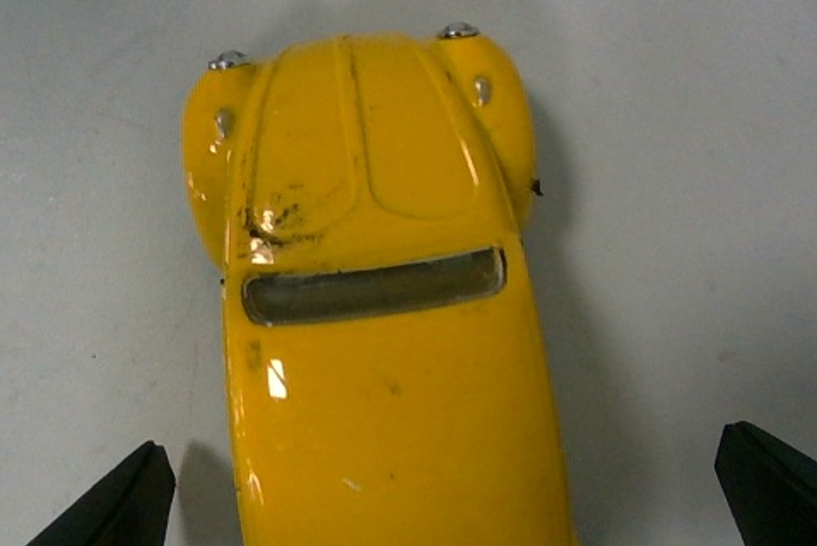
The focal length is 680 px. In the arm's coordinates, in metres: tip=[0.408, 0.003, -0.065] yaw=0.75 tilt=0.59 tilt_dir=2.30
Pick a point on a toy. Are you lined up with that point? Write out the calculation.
Toy: pixel (385, 391)
Going straight down, the gripper lands at: (412, 446)
Error right in the image ≈ -0.006 m
Error up in the image ≈ 0.010 m
Image right, in the arm's axes = (cos(yaw), sin(yaw)) = (cos(0.75), sin(0.75)) = (0.732, 0.682)
Image up, in the arm's axes = (-sin(yaw), cos(yaw)) = (-0.682, 0.732)
Move = error right × image right + error up × image up = -0.006 × (0.732, 0.682) + 0.010 × (-0.682, 0.732) = (-0.011, 0.003) m
Target = tip + move = (0.408, 0.003) + (-0.011, 0.003) = (0.397, 0.006) m
Length of the move = √((-0.011)² + 0.003²) = 0.011 m
Lined up (within 0.02 m)? 0.011 < 0.02, so yes
